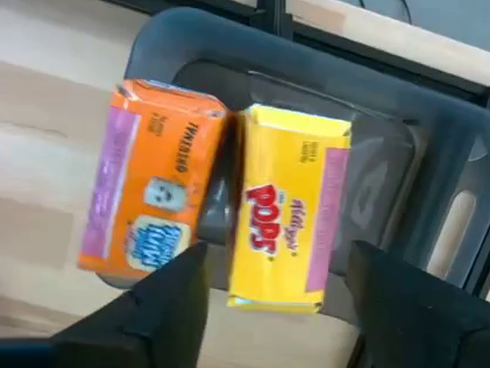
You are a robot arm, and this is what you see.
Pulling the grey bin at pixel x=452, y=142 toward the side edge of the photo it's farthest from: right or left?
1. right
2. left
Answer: 2. left
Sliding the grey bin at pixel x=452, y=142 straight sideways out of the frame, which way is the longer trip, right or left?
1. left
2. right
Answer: 1. left
